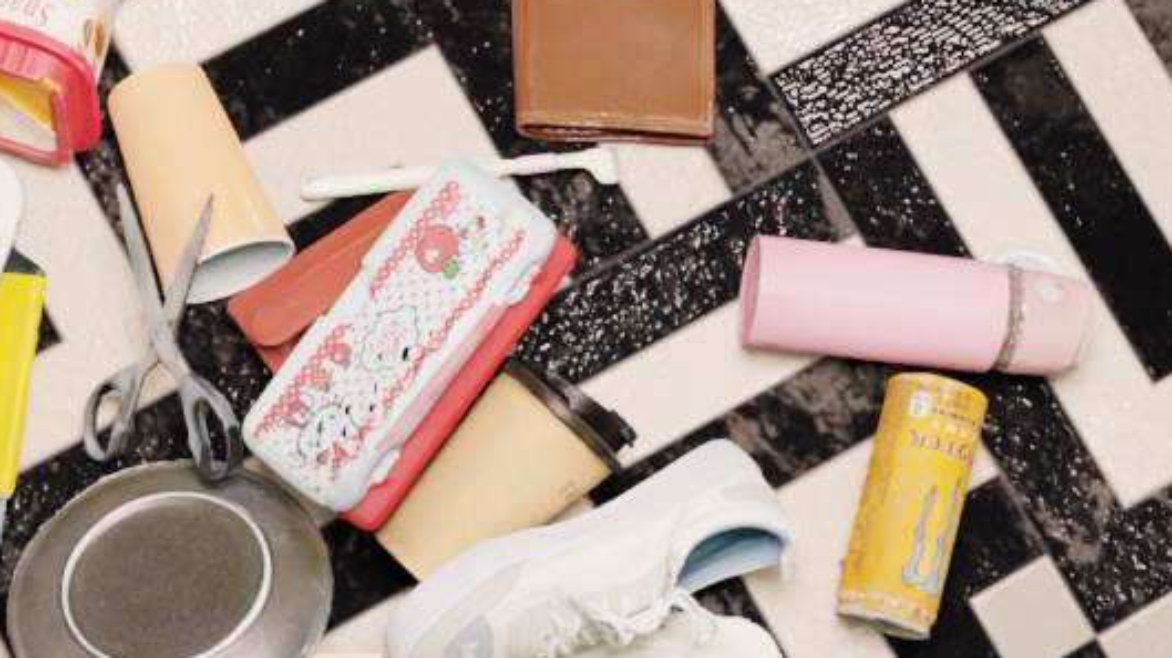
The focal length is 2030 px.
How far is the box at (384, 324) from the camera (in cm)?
112.6
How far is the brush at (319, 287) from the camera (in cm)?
116.0
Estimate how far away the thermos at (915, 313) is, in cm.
118.9
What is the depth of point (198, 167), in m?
1.122
